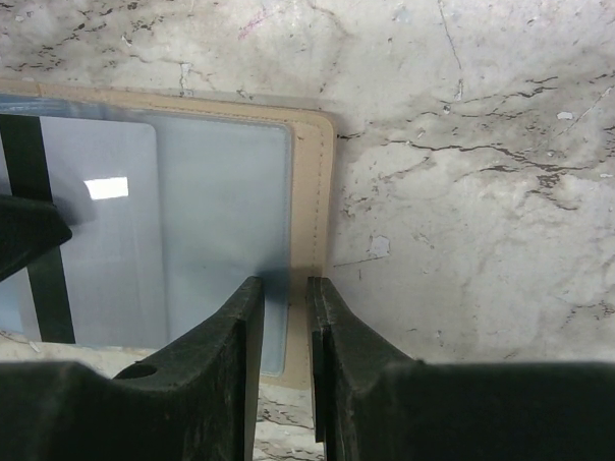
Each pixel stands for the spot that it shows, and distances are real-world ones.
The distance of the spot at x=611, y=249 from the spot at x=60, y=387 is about 144 millimetres.
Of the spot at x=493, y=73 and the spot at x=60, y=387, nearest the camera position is the spot at x=60, y=387.
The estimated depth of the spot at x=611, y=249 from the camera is 128 millimetres.
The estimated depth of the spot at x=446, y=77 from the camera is 121 millimetres.
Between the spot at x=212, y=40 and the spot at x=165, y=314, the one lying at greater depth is the spot at x=165, y=314.
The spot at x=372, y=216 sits 140 millimetres from the camera.
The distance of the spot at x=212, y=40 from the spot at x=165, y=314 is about 99 millimetres.
